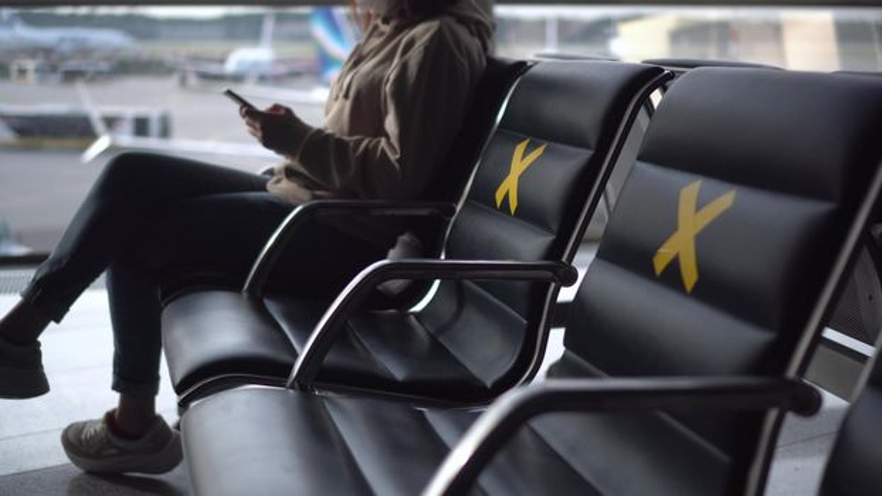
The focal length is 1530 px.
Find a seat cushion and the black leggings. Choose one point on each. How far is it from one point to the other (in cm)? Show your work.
Seat cushion: at (288, 330), depth ≈ 241.9 cm
Black leggings: at (177, 247), depth ≈ 261.5 cm
Offset in the image plane ≈ 24.8 cm
Depth offset = 261.5 − 241.9 = 19.6 cm
Straight-line distance = √(offset in the image plane² + depth offset²) = √(24.8² + 19.6²) = 31.6 cm
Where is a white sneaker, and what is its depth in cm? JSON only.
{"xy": [119, 449], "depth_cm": 267.8}
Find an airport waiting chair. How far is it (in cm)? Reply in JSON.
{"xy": [461, 313], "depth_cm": 247.1}
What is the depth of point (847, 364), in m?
2.54
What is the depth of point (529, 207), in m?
2.34
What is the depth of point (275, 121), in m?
2.68
